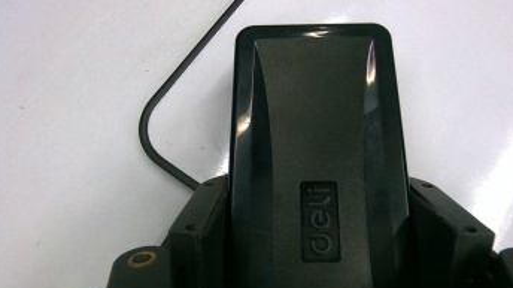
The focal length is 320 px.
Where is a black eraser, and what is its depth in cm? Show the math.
Pixel: (316, 194)
Opposite edges: (230, 190), (406, 190)
Size in pixels = 406 - 230 = 176 px
Physical size: about 4.5 cm
Distance from the camera = focal length * physical size / size in pixels = 320 * 4.5 / 176 = 8.2 cm
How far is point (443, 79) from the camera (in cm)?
13.0
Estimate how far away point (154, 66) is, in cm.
14.1
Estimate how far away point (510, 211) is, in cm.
11.5
